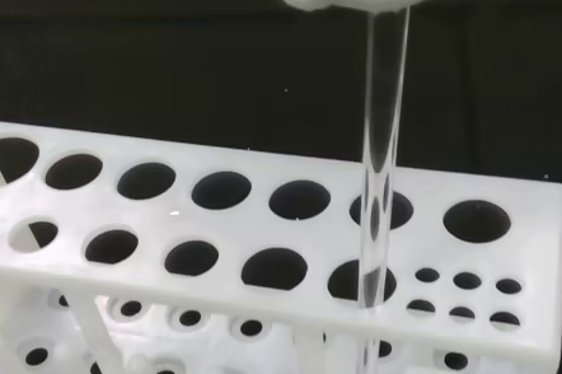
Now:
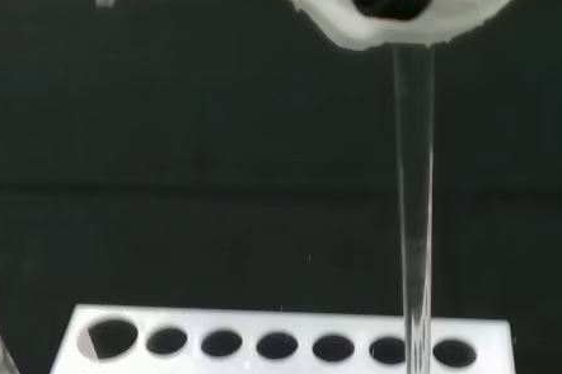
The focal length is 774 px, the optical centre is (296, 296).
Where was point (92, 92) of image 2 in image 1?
out of view
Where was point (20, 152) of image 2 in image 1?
out of view
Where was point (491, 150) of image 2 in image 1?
out of view
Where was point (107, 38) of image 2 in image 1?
out of view
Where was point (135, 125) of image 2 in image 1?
out of view
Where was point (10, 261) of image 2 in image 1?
out of view
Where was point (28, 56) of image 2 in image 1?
out of view
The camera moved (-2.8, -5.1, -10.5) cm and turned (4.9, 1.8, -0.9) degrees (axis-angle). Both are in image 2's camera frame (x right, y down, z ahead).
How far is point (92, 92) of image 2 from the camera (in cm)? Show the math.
Match in image 1: out of view, so can't triangulate
Depth: about 71.3 cm
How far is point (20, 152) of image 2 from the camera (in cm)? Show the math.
Match in image 1: out of view, so can't triangulate
Depth: about 65.6 cm
